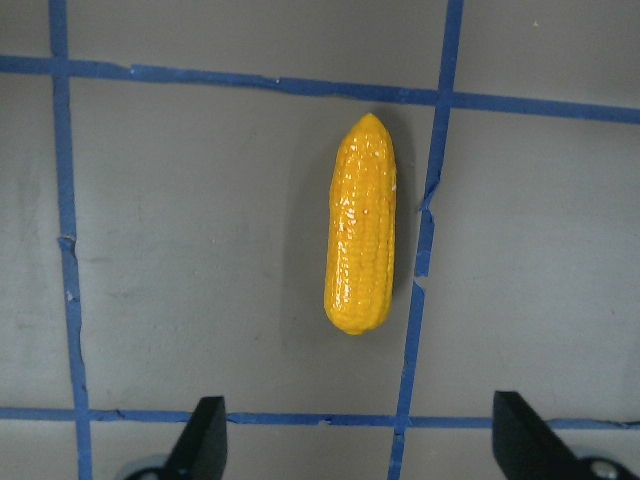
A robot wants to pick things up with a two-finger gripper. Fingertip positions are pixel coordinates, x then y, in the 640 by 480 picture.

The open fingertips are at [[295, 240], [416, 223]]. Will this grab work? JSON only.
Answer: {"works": true}

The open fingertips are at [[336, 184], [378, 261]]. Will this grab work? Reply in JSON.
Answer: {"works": false, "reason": "too_narrow"}

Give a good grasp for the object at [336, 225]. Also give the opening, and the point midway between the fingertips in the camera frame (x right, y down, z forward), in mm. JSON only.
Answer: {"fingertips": [[312, 223], [402, 224]], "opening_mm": 60, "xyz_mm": [21, -8, 305]}

